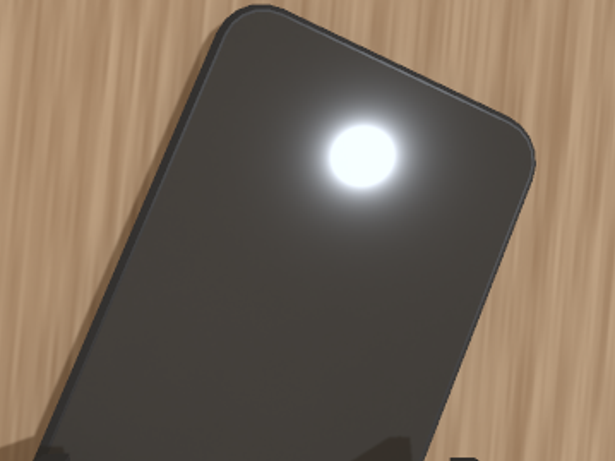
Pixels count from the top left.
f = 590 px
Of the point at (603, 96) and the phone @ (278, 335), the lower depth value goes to the phone @ (278, 335).
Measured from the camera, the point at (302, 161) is 11.0 centimetres away.
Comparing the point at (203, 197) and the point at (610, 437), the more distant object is the point at (610, 437).
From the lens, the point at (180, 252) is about 10.6 centimetres away.
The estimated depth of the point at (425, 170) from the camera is 11.6 centimetres.
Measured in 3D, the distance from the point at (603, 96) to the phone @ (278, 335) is 8.8 centimetres.
